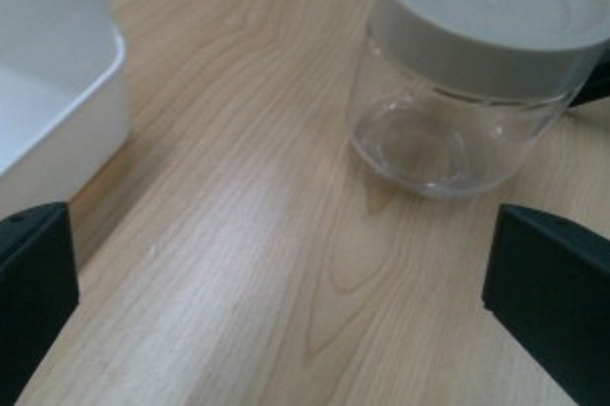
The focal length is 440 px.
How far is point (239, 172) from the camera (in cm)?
21.2
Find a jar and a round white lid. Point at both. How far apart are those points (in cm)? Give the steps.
Jar: at (455, 23), depth ≈ 13.5 cm
Round white lid: at (499, 21), depth ≈ 14.9 cm
Offset in the image plane ≈ 2.3 cm
Depth offset = 14.9 - 13.5 = 1.4 cm
Distance = sqrt(offset in the image plane^2 + depth offset^2) = sqrt(2.3^2 + 1.4^2) = 2.7 cm
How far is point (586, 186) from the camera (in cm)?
20.8
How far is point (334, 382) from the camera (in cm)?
15.4
